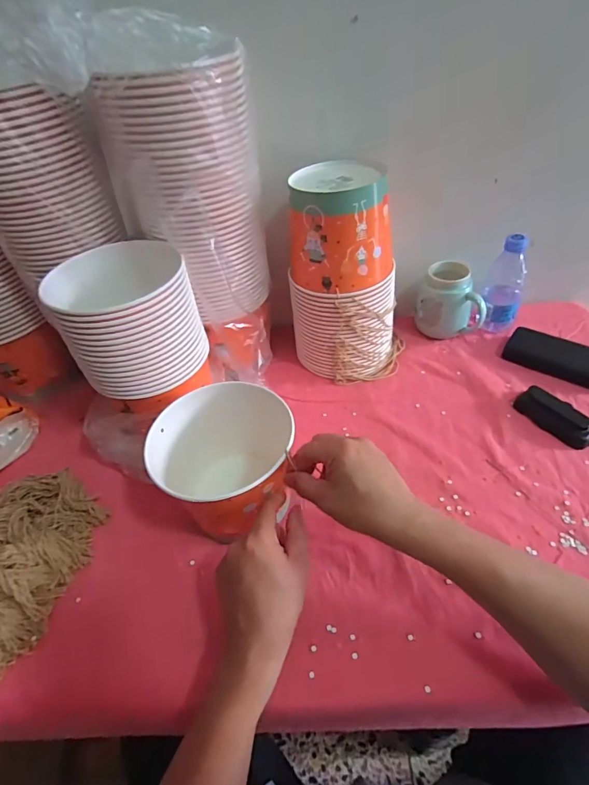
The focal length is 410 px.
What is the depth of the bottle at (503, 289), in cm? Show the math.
Endpoints: (516, 233), (495, 332)
Physical size ≈ 17.0 cm
Size in the image = √((516 - 495)² + (332 - 233)²) = 101 px
Depth = focal length × physical size / size in the image = 410 × 17.0 / 101 = 69.0 cm
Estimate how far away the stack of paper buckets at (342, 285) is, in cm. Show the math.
Endpoints: (342, 160), (342, 382)
Physical size ≈ 33.3 cm
Size in the image = 382 - 160 = 222 px
Depth = focal length × physical size / size in the image = 410 × 33.3 / 222 = 61.5 cm
